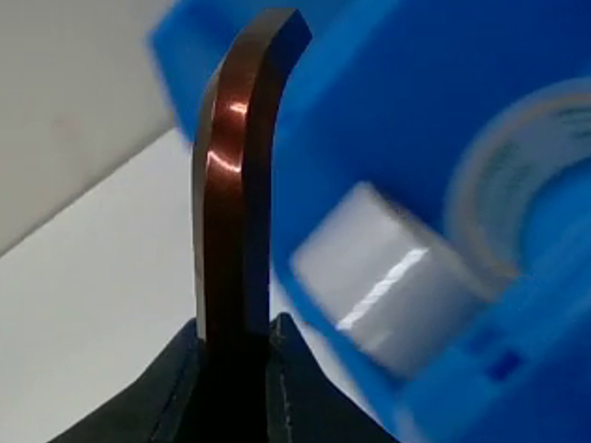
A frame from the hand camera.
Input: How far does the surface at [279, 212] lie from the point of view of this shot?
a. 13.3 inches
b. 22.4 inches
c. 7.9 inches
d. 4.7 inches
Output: a
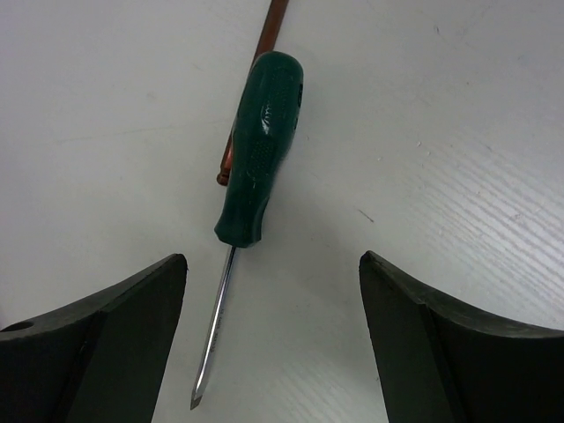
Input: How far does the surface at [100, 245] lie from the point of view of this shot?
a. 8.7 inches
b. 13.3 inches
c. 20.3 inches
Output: a
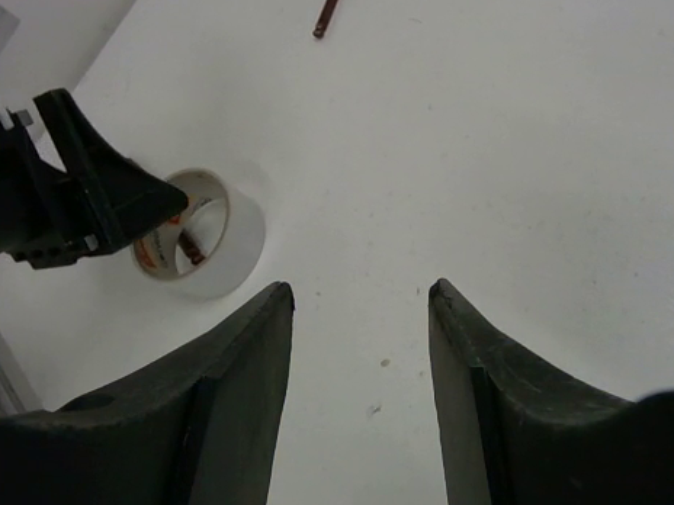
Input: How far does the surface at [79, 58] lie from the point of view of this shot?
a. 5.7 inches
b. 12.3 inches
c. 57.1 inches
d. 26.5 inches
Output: d
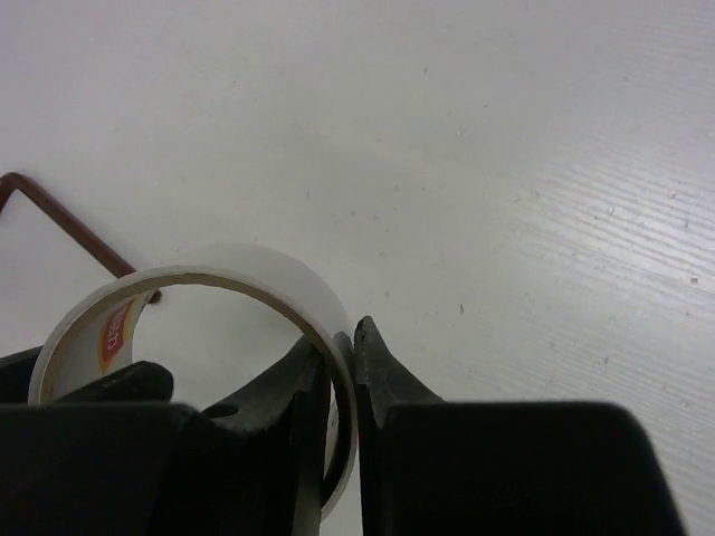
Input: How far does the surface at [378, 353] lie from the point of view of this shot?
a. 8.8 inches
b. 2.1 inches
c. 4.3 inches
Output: c
